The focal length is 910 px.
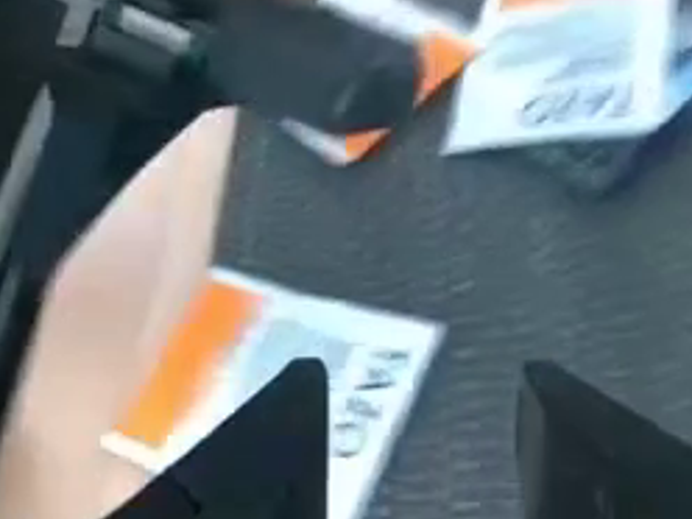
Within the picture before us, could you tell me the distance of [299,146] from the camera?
0.32 metres

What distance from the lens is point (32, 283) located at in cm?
32.5

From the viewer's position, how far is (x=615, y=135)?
26.3 cm

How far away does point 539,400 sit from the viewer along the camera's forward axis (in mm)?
103

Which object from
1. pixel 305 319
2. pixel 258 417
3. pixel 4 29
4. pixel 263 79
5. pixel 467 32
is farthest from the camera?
pixel 467 32

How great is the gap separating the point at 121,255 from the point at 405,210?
0.10 meters

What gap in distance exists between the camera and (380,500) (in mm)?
230

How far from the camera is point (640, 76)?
27.0 centimetres

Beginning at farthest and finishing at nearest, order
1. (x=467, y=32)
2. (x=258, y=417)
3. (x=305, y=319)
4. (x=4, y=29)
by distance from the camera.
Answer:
(x=467, y=32)
(x=305, y=319)
(x=4, y=29)
(x=258, y=417)

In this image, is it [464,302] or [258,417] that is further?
[464,302]

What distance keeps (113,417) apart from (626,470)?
0.22 meters

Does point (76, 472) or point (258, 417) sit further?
point (76, 472)

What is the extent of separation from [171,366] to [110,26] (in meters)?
0.11

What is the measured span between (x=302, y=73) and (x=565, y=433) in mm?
116

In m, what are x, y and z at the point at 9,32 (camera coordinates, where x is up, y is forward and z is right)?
(0.060, 0.240, -0.089)

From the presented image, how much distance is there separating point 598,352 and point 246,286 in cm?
11.0

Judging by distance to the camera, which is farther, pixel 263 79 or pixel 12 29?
pixel 12 29

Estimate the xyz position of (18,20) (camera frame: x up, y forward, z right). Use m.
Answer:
(0.061, 0.233, -0.084)

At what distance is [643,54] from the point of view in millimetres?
274

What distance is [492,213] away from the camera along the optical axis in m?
0.27

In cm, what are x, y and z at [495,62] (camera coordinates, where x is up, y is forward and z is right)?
(6.5, 30.1, 4.9)

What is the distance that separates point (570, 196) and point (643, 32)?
59mm

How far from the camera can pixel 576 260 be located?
0.25 m
